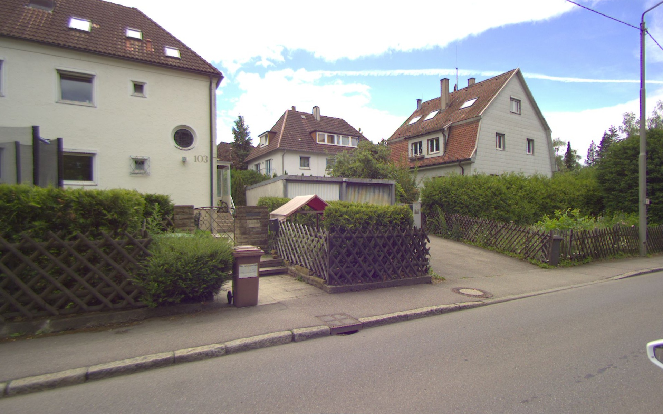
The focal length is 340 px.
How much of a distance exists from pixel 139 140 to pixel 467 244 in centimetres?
1334

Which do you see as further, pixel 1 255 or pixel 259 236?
pixel 259 236

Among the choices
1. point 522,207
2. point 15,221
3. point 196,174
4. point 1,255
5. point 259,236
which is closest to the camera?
point 1,255

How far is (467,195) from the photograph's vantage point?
575 inches

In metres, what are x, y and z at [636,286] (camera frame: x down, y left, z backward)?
(1.65, -6.73, -7.56)

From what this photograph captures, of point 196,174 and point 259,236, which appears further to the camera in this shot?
point 196,174

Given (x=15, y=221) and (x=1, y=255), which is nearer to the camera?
(x=1, y=255)

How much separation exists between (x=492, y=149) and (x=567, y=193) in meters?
7.98

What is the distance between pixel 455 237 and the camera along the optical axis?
558 inches

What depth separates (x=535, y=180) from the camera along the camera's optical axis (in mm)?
17363

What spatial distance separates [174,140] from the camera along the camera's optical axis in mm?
14290

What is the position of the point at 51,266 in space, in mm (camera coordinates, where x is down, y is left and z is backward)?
(709, 3677, -4429)

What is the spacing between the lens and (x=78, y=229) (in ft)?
15.3

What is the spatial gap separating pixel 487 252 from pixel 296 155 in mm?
24276

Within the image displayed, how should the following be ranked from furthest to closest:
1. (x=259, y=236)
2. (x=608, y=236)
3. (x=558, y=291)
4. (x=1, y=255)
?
(x=608, y=236) > (x=259, y=236) > (x=558, y=291) > (x=1, y=255)

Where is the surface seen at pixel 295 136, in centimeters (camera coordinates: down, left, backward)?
(-700, 389, -3409)

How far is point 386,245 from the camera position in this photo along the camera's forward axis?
7.13 m

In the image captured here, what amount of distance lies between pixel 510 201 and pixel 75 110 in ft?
58.9

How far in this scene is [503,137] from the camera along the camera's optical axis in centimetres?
2569

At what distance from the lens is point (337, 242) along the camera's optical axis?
22.0ft

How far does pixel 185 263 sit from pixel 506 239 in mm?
10370

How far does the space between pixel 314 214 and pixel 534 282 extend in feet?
19.8

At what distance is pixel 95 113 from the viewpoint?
12.7m
